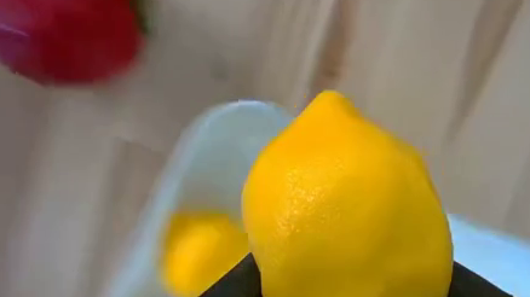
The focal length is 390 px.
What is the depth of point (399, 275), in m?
0.07
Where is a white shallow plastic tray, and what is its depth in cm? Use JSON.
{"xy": [488, 251], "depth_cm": 20.9}
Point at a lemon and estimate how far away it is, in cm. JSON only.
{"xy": [345, 219], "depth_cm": 7.2}
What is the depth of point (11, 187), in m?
0.19
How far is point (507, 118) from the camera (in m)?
0.28
